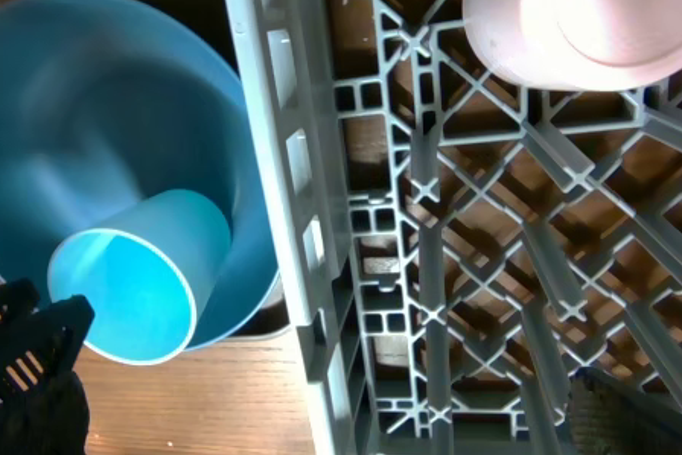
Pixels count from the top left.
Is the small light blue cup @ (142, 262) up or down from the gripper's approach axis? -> Down
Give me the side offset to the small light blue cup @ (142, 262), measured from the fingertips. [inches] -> Left by 3.9 inches
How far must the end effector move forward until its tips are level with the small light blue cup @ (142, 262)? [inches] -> 6.9 inches
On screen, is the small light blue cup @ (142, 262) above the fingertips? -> Yes
